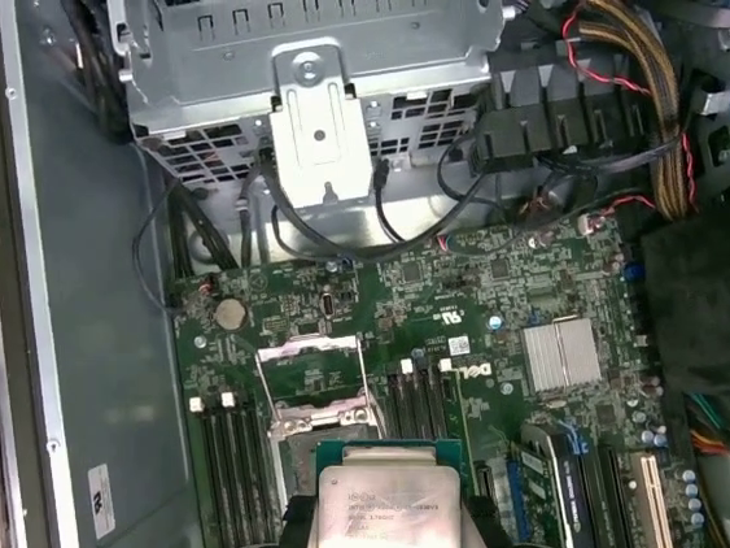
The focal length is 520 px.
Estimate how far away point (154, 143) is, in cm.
28.2
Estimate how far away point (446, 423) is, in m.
0.33
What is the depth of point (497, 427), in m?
0.34
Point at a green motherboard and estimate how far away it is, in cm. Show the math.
Pixel: (427, 344)
Edges: (192, 454), (658, 389)
Span in pixels = √((658 - 192)² + (454 - 389)²) = 471 px
True span ≈ 30.6 cm
Depth = focal length · true span / span in pixels = 520 · 30.6 / 471 = 33.8 cm
